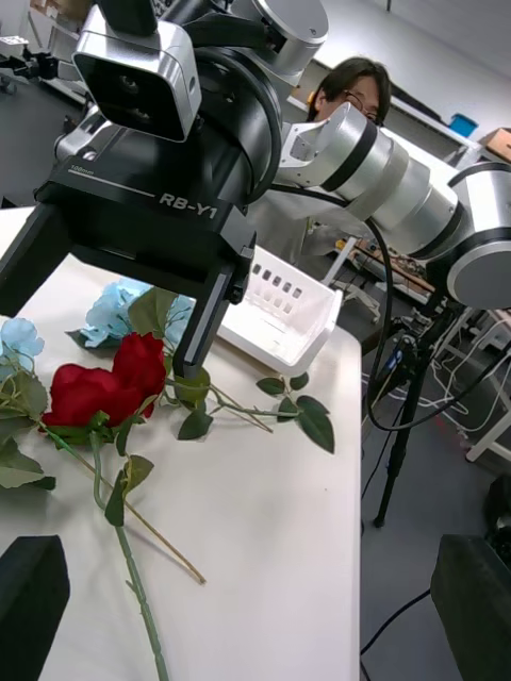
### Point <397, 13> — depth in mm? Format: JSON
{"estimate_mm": 4707}

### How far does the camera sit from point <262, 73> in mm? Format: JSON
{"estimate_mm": 256}

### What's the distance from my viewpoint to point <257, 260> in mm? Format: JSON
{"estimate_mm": 891}

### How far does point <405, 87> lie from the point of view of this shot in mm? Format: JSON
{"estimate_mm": 4990}

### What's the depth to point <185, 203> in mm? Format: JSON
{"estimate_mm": 203}

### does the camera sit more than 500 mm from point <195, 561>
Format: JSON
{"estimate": false}

